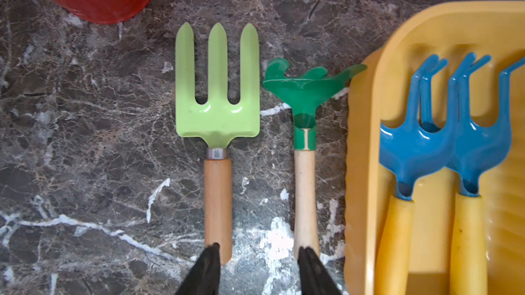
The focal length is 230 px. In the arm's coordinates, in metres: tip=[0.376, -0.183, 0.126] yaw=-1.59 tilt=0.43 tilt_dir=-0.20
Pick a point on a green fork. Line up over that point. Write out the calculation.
Green fork: pixel (216, 121)
Spot straight below the gripper: (249, 182)
Error right in the picture ≈ -0.028 m
Error up in the picture ≈ 0.051 m
Picture right, in the arm's axes = (cos(yaw), sin(yaw)) = (cos(-1.59), sin(-1.59)) = (-0.019, -1.000)
Picture up, in the arm's axes = (-sin(yaw), cos(yaw)) = (1.000, -0.019)
Move = error right × picture right + error up × picture up = -0.028 × (-0.019, -1.000) + 0.051 × (1.000, -0.019) = (0.052, 0.027) m
New position = tip + move = (0.376, -0.183) + (0.052, 0.027) = (0.428, -0.156) m
Distance to move = √(0.052² + 0.027²) = 0.059 m
Already lined up (within 0.02 m)? 0.059 ≥ 0.02, so no
